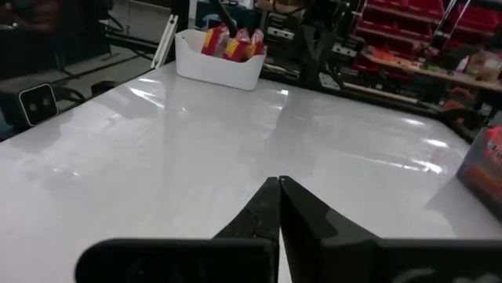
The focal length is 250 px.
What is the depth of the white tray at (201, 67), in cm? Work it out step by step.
Real size ≈ 17.9 cm
Opposite edges: (176, 50), (260, 69)
Size in pixels = sqrt((260 - 176)^2 + (69 - 50)^2) = 86 px
Depth = focal length * real size / size in pixels = 250 * 17.9 / 86 = 52.0 cm
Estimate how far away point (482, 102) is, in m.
2.914
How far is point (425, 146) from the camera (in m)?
0.488
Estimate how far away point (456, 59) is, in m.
2.933
